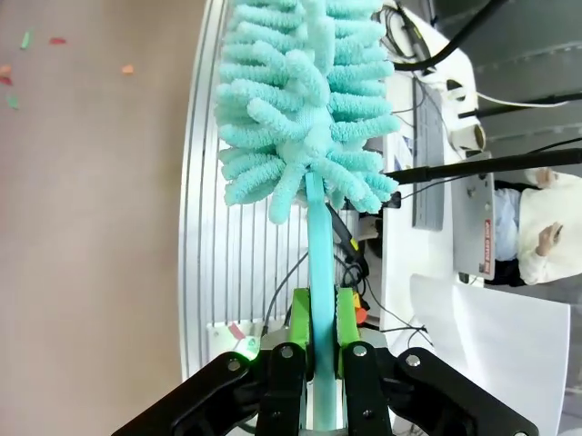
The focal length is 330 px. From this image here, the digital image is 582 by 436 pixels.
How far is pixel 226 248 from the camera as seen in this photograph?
678 mm

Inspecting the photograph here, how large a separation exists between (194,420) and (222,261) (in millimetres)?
597

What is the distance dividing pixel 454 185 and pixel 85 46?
997 mm

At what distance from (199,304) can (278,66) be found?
1.944 feet

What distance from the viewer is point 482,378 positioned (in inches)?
23.95

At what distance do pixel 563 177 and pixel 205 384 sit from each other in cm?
158.7

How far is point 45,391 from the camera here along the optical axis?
0.35m

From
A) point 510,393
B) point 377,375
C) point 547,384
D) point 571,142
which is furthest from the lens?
point 571,142

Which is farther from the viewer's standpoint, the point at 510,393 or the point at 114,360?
the point at 510,393

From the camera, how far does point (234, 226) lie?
69.0 cm

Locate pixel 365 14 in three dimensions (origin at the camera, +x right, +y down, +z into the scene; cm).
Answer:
(3.7, -10.4, 13.9)

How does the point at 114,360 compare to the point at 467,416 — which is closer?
the point at 467,416

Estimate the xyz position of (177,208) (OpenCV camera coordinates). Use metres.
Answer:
(-0.174, -0.022, 0.488)

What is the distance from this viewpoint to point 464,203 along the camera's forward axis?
88.1 centimetres

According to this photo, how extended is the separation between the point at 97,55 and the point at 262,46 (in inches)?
17.72

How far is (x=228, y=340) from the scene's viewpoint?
65.9 centimetres

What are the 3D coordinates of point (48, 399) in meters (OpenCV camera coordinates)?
(-0.372, 0.271, 0.354)

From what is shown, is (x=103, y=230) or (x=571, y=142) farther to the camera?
(x=571, y=142)

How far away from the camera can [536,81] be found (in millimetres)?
1691

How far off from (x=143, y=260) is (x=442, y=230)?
31.93 inches

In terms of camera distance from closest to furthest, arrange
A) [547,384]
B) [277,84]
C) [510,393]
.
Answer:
[277,84] → [547,384] → [510,393]

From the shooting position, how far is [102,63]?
0.41 metres

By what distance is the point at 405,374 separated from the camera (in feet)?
0.32
